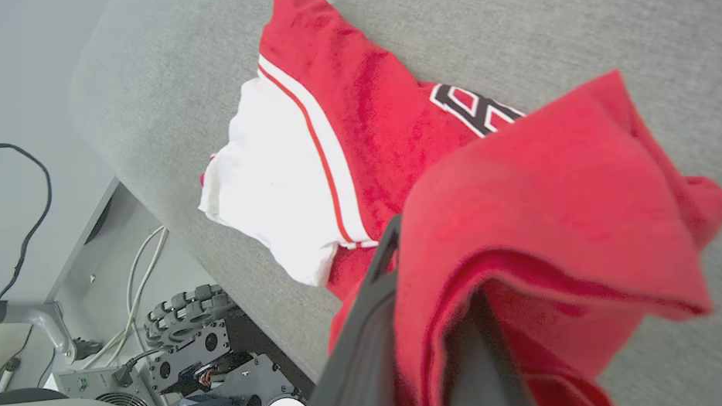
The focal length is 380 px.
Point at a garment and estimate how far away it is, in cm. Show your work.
Position in the image: (343, 127)
Edges: (274, 255), (394, 57)
Size in pixels = √((394 − 274)² + (255 − 57)²) = 232 px
Physical size ≈ 15.0 cm
Depth = focal length × physical size ÷ size in pixels = 380 × 15.0 ÷ 232 = 24.6 cm
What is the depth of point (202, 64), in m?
0.343
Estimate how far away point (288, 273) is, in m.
0.241
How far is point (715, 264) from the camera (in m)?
0.154
